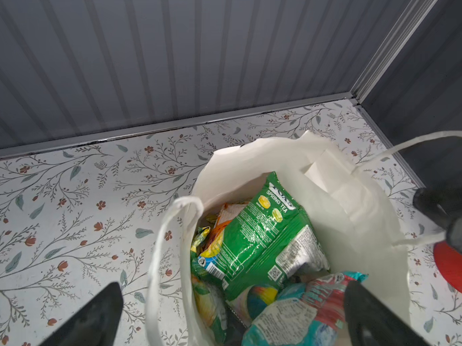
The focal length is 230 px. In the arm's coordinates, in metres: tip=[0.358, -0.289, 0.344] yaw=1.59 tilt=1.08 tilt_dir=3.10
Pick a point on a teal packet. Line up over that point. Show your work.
Teal packet: pixel (293, 320)
Spot straight below the gripper: (208, 321)
Gap right in the picture ~ 0.073 m
Gap up in the picture ~ -0.002 m
Picture right, in the arm's axes = (cos(yaw), sin(yaw)) = (cos(1.59), sin(1.59)) = (-0.019, 1.000)
Picture up, in the arm's axes = (-sin(yaw), cos(yaw)) = (-1.000, -0.019)
Move = gap right * picture right + gap up * picture up = 0.073 * (-0.019, 1.000) + (-0.002) * (-1.000, -0.019) = (0.001, 0.073) m
New position = tip + move = (0.358, -0.289) + (0.001, 0.073) = (0.359, -0.216) m
Distance to move = sqrt(0.001**2 + 0.073**2) = 0.073 m
Lined up to begin with (within 0.02 m)? 0.073 >= 0.02, so no
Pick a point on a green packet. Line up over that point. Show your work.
Green packet: pixel (257, 236)
Spot straight below the gripper: (208, 321)
Gap right in the picture ~ 0.052 m
Gap up in the picture ~ 0.076 m
Picture right, in the arm's axes = (cos(yaw), sin(yaw)) = (cos(1.59), sin(1.59)) = (-0.019, 1.000)
Picture up, in the arm's axes = (-sin(yaw), cos(yaw)) = (-1.000, -0.019)
Move = gap right * picture right + gap up * picture up = 0.052 * (-0.019, 1.000) + 0.076 * (-1.000, -0.019) = (-0.077, 0.051) m
New position = tip + move = (0.358, -0.289) + (-0.077, 0.051) = (0.281, -0.238) m
Distance to move = sqrt((-0.077)**2 + 0.051**2) = 0.092 m
Lined up to begin with (within 0.02 m)? 0.092 >= 0.02, so no
